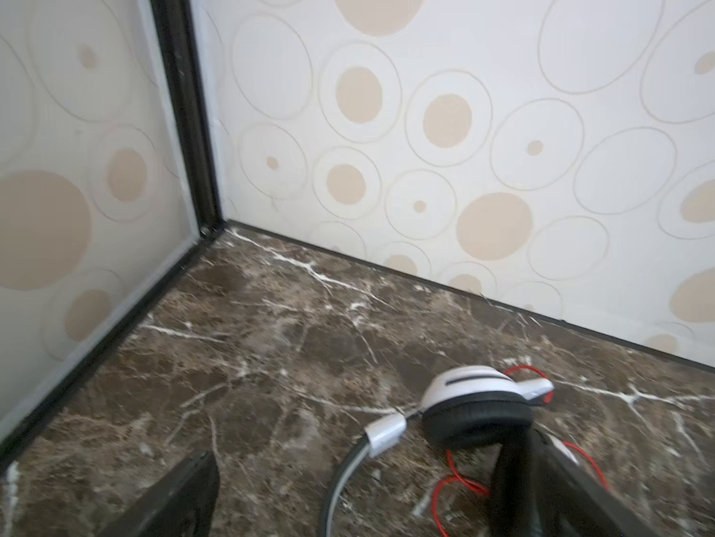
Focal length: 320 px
does the tool need to go right to center on the black headphones
Format: JSON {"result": true}
Looking down the gripper's axis, how far ahead of the tips is the black headphones? (in inches) Format: JSON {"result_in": 5.3}
